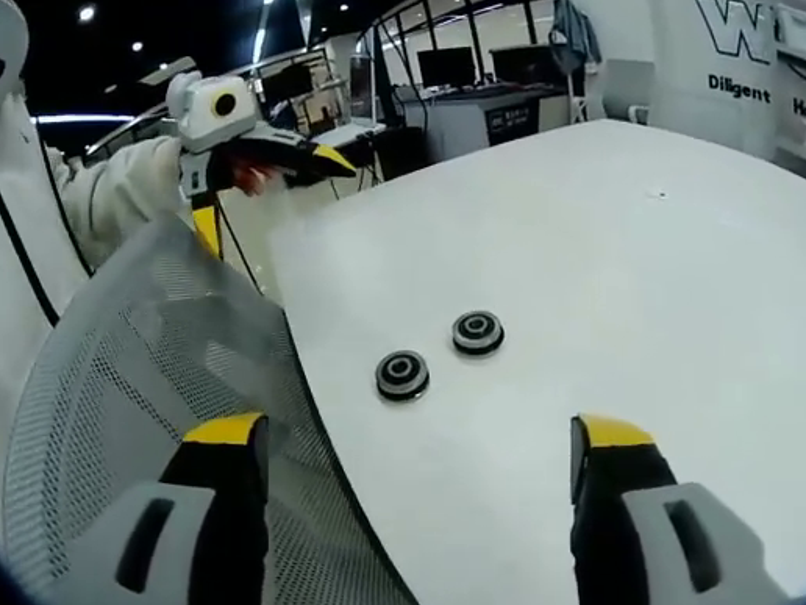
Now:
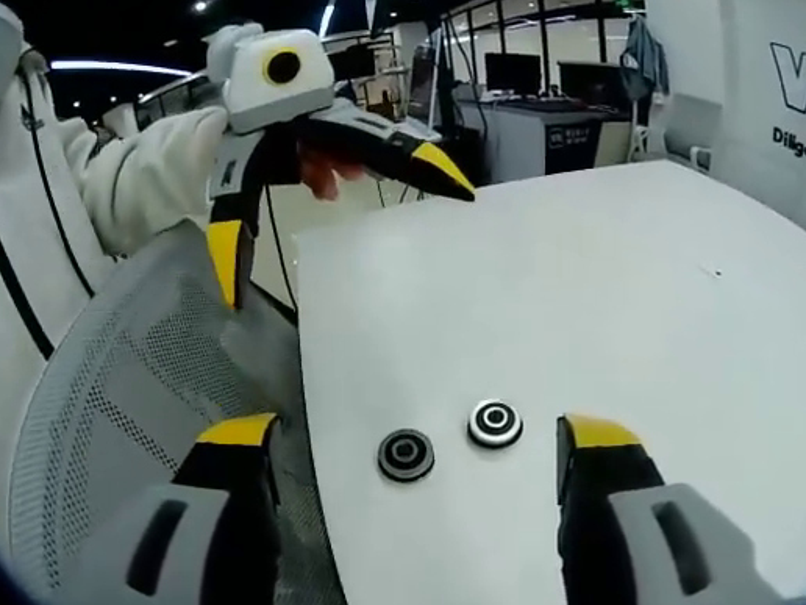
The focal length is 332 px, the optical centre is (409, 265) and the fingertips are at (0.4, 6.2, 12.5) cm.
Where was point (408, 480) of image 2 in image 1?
[407, 395]
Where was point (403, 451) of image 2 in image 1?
[398, 368]
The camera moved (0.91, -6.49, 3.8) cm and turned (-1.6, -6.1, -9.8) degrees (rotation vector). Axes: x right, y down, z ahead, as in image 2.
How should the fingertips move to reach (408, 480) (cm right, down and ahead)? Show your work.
Same point in image 1: (407, 395)
Lens distortion: too large to triangulate
Depth by eye: about 20.9 cm
Right of the camera: about 0.0 cm
Down from the camera: about 15.8 cm
From the fingertips = (right, down, depth) - fingertips = (0.0, 15.8, 20.9) - (0.4, 6.2, 12.5) = (-0.4, 9.6, 8.4) cm
Between the fingers? no
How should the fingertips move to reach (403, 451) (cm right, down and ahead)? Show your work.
Same point in image 1: (398, 368)
Lens distortion: too large to triangulate
Depth by eye: about 22.2 cm
Right of the camera: about -0.4 cm
Down from the camera: about 13.9 cm
From the fingertips = (right, down, depth) - fingertips = (-0.4, 13.9, 22.2) - (0.4, 6.2, 12.5) = (-0.8, 7.7, 9.7) cm
Between the fingers? no
